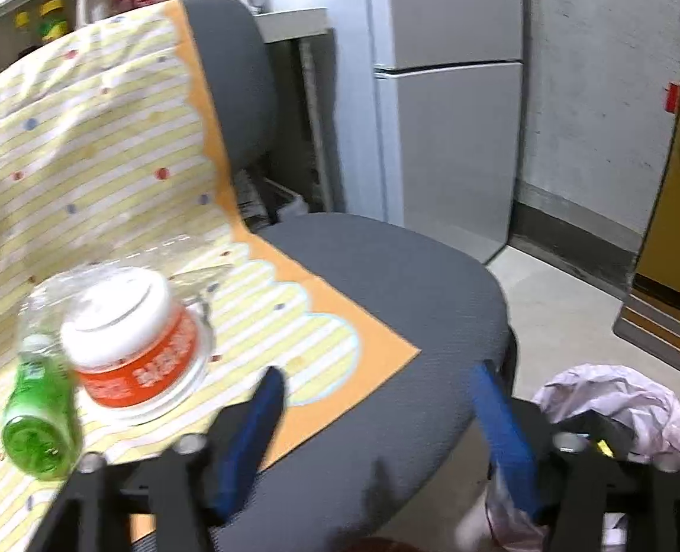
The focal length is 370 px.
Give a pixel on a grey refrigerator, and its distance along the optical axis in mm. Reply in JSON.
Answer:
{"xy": [439, 61], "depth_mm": 564}

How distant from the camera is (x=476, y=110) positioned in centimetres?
69.4

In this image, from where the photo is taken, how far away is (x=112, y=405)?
0.238 metres

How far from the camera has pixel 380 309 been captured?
31.0 cm

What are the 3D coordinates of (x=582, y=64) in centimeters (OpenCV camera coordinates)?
(61.2, -56.3, 67.8)

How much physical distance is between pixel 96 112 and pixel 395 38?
17.38 inches

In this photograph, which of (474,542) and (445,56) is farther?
(445,56)

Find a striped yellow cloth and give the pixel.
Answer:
(54, 168)

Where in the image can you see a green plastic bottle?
(38, 416)

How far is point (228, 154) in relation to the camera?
1.443 feet

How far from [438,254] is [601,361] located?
2.219 ft

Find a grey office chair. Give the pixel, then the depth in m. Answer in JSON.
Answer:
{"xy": [392, 310], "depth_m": 0.306}

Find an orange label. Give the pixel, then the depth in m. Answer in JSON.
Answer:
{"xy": [142, 374], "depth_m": 0.240}

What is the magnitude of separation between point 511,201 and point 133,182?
0.971 m

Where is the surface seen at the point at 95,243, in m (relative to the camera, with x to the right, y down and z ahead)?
(-0.296, -0.040, 0.368)

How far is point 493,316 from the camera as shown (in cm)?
28.4

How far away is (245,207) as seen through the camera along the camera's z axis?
522mm

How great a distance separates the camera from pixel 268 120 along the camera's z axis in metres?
0.458

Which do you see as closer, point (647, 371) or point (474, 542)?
point (474, 542)

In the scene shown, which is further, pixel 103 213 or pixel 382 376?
pixel 103 213

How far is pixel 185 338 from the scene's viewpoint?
0.282 metres

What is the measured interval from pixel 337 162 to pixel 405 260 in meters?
0.471
